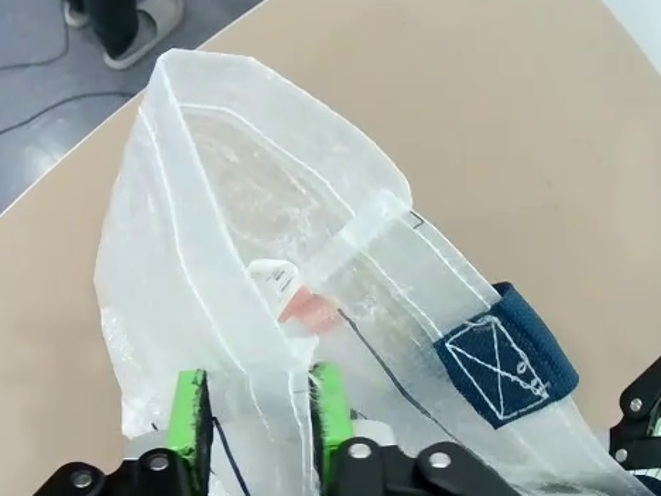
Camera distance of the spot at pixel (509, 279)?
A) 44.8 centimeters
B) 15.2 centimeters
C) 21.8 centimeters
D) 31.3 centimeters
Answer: A)
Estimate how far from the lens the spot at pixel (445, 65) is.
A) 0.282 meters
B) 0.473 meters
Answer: B)
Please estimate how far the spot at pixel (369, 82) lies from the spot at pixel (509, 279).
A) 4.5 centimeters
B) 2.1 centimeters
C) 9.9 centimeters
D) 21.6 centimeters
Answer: D)
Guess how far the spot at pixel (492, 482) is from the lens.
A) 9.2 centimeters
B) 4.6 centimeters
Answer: A)
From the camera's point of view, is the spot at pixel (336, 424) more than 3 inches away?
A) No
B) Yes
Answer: B)
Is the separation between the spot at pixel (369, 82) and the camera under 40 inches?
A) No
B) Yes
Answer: B)
